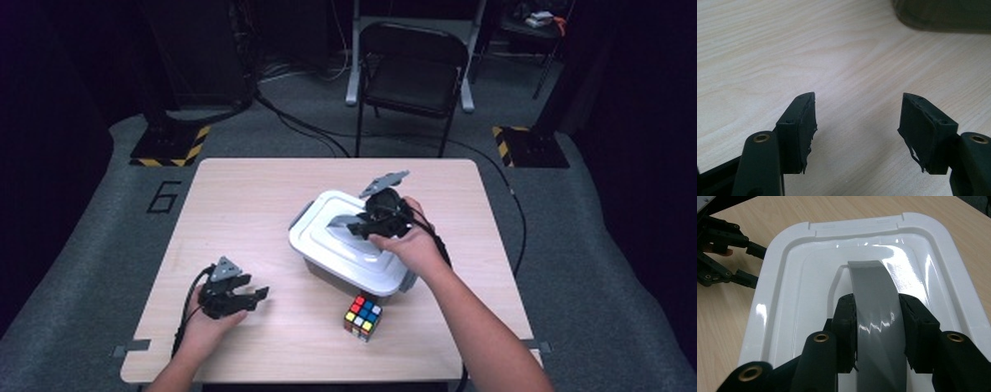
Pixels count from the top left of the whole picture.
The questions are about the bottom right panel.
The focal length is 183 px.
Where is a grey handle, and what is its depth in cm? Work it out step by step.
Pixel: (875, 305)
Edge pixels: (857, 330), (904, 327)
Apparent size = √((904 − 857)² + (330 − 327)²) = 47 px
True size ≈ 2.2 cm
Distance from the camera = focal length × true size ÷ apparent size = 183 × 2.2 ÷ 47 = 8.6 cm
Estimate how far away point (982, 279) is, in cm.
29.7
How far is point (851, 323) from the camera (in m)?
0.075
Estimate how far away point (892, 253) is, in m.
0.169
